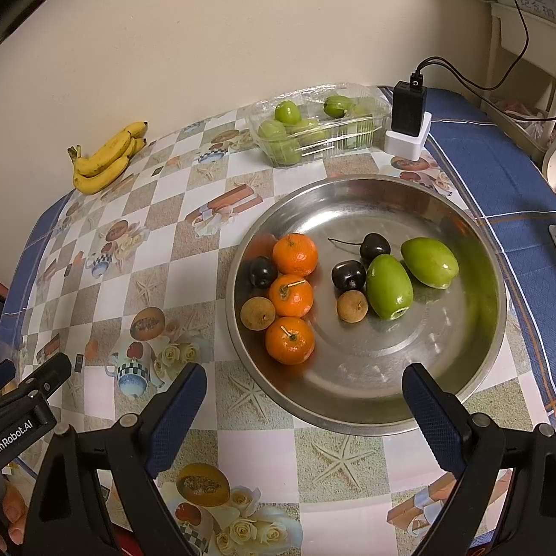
(1) The dark cherry near (350, 273) is how far from the camera?
Solution: Around 21.3 cm.
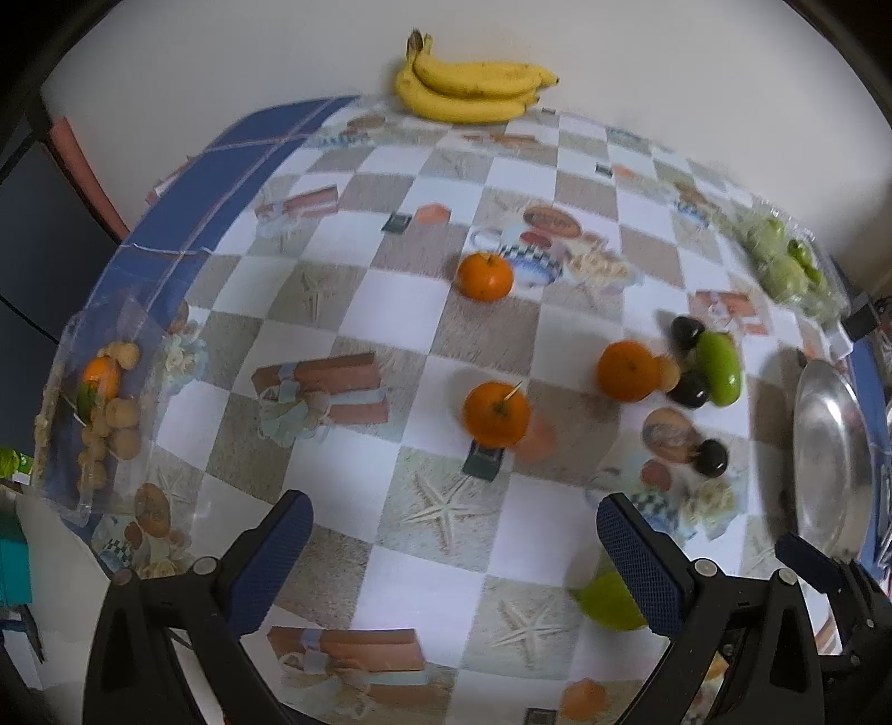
(2) The large orange near (484, 278) is how far from the camera?
Solution: Around 21.5 cm.
